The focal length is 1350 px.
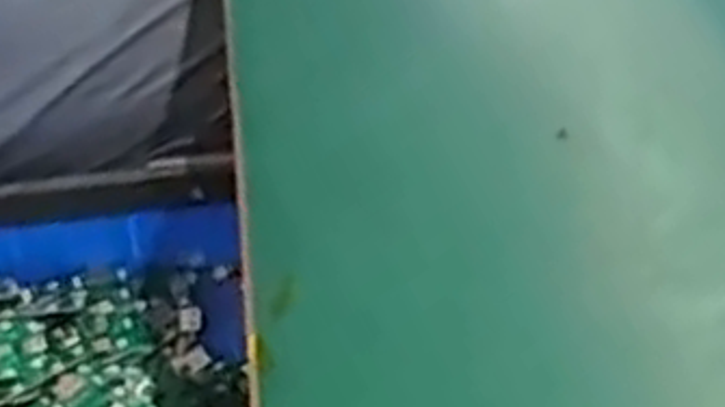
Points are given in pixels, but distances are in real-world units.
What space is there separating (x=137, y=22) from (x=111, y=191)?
10.9 cm

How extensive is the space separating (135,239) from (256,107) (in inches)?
5.99

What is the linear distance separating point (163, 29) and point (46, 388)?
8.54 inches

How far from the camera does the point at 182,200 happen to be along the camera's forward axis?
0.729 meters

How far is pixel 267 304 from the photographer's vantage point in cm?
54.4

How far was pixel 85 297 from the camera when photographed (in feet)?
2.400

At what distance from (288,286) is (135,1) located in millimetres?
284

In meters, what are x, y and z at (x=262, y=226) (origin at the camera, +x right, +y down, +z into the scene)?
(-0.042, 0.009, 0.574)

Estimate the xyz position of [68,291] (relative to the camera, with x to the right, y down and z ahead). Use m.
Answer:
(-0.155, 0.046, 0.731)

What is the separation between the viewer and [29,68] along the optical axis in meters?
0.758

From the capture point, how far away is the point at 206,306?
751mm

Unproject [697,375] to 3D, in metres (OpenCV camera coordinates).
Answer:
(0.127, 0.065, 0.510)

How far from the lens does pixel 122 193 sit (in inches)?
28.46

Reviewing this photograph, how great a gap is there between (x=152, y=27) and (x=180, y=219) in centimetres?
11.9

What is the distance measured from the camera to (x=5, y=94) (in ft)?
2.493

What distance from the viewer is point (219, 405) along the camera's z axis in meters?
0.679

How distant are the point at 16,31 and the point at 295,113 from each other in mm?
220

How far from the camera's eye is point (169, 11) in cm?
78.3
